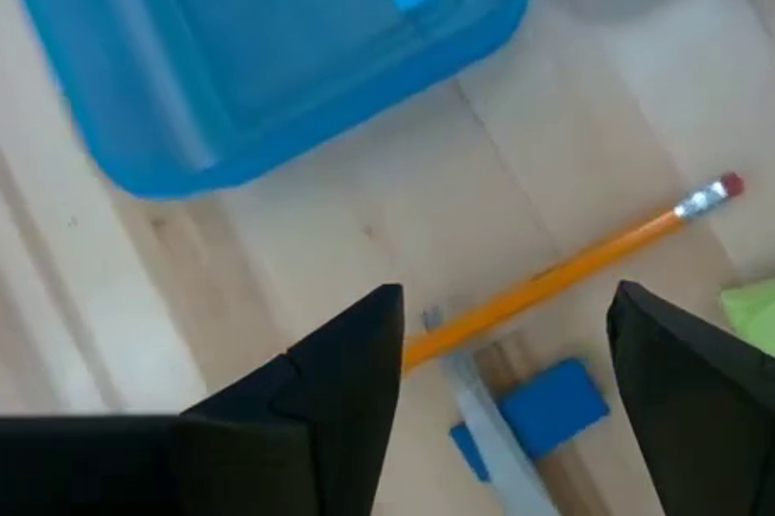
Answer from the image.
What's the left-right and up-down distance between where the gripper is pointing and the small blue block at column 538, row 411?
right 1.4 centimeters, then down 5.8 centimeters
Left of the end effector or right of it, where's the orange pencil at column 567, row 274?
right
If the gripper moves 1.5 centimeters in the direction it points, is it still short of the small blue block at column 538, row 411, or not? (yes/no)
yes
